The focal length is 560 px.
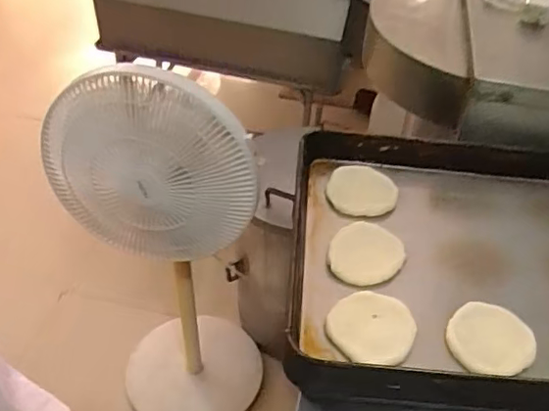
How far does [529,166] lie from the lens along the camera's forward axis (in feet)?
2.729

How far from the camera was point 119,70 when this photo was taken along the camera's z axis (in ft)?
2.792

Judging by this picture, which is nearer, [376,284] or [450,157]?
[376,284]

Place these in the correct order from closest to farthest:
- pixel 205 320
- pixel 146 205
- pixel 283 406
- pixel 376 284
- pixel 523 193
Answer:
pixel 376 284, pixel 523 193, pixel 146 205, pixel 283 406, pixel 205 320

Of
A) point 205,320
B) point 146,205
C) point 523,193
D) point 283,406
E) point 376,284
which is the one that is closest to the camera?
point 376,284

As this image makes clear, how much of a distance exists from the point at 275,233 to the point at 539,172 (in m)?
0.579

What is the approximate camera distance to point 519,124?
2.710ft

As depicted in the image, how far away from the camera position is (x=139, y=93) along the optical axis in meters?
0.860

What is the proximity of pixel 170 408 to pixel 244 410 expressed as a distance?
0.193m

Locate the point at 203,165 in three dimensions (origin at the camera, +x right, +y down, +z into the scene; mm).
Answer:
(-106, -58, 861)

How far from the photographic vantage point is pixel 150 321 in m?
1.615

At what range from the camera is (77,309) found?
1721mm

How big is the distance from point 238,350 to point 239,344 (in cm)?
1.9

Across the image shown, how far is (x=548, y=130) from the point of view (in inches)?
32.55

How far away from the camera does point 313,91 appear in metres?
1.586

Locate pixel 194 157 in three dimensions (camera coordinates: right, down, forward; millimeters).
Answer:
(-119, -70, 856)

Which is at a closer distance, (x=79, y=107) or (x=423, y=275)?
(x=423, y=275)

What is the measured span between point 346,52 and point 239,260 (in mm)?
715

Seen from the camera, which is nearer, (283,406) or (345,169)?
(345,169)

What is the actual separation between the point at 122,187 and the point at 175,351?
0.721m

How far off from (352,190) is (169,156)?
0.945 ft

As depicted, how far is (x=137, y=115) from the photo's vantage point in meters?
0.874

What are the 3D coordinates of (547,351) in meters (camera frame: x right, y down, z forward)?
(0.311, 0.167, 0.614)
